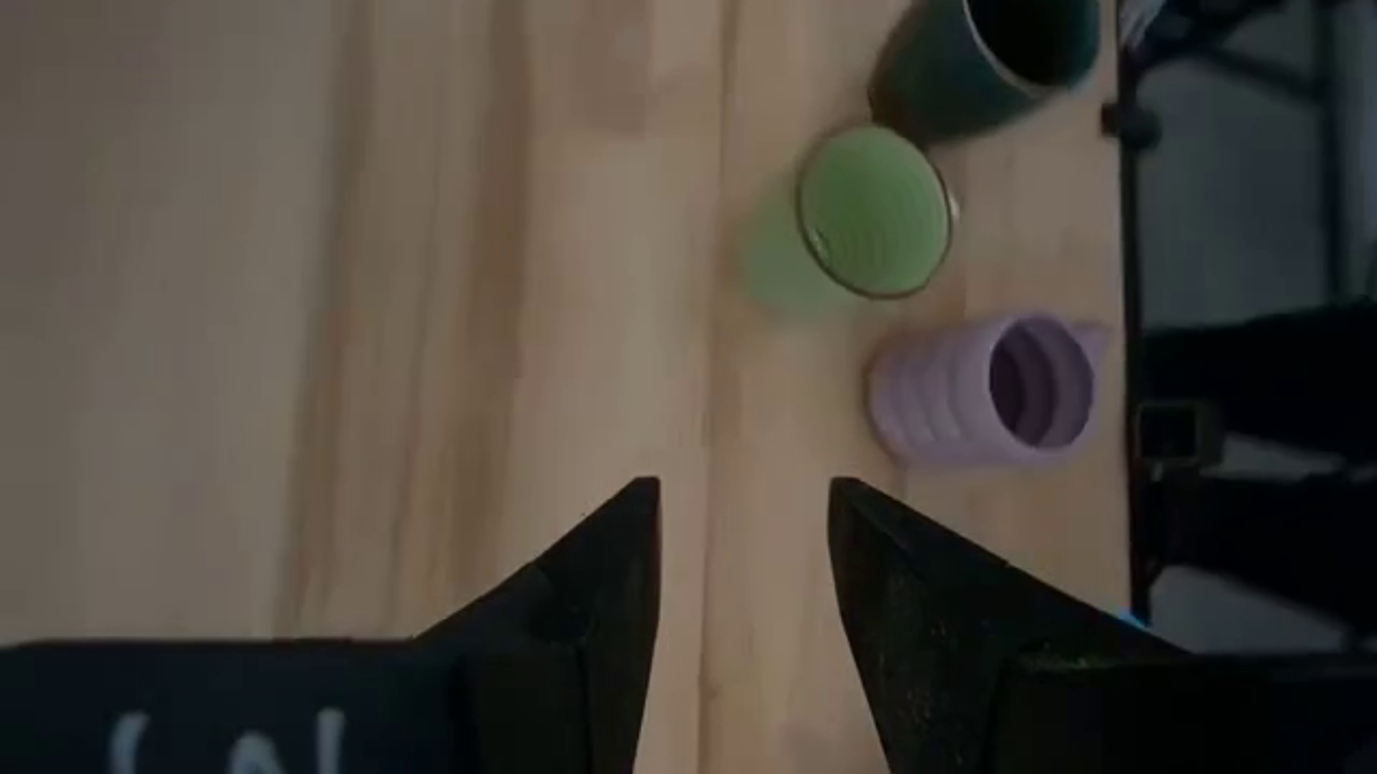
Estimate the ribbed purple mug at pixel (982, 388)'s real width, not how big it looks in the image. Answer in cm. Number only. 7.7
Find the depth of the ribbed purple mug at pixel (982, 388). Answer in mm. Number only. 348
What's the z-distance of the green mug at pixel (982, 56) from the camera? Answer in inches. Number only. 14.0
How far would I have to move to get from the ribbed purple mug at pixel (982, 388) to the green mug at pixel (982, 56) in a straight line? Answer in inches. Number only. 6.7
